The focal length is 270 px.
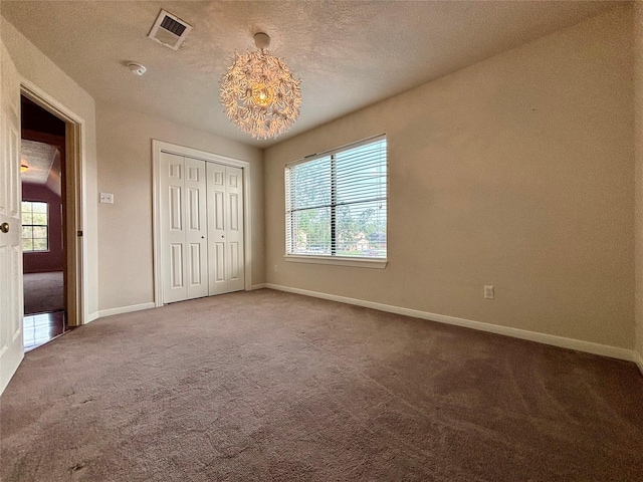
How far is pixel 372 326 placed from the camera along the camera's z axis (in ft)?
9.09

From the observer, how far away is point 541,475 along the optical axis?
1013 mm

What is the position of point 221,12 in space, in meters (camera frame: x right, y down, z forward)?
(-0.73, -1.67, 1.96)

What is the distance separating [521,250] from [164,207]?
433 cm

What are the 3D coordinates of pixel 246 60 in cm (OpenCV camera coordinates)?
(-57, -137, 204)

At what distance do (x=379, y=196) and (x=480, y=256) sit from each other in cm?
136

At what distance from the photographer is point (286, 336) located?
8.20 ft

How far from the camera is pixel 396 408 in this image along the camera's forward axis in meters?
1.43

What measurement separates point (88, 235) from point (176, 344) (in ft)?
6.05

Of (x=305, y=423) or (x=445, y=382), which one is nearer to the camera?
(x=305, y=423)

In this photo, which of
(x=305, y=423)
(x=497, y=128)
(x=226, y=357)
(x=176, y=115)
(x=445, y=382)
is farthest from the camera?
(x=176, y=115)

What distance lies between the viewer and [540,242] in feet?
7.56

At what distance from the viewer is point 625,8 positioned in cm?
193

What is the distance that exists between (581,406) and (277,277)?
4.06 metres

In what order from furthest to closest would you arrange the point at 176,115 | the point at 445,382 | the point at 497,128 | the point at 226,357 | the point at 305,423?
the point at 176,115 > the point at 497,128 > the point at 226,357 > the point at 445,382 > the point at 305,423

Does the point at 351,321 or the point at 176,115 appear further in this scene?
the point at 176,115

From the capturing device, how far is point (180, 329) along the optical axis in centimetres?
273

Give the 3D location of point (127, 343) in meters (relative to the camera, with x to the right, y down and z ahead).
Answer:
(-1.72, 0.91, 2.37)

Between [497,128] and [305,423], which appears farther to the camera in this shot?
[497,128]

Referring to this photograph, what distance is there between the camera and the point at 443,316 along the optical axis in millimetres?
2875

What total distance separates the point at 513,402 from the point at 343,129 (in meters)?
3.47

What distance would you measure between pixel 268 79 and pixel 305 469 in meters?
2.39

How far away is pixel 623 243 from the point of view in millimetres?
1978
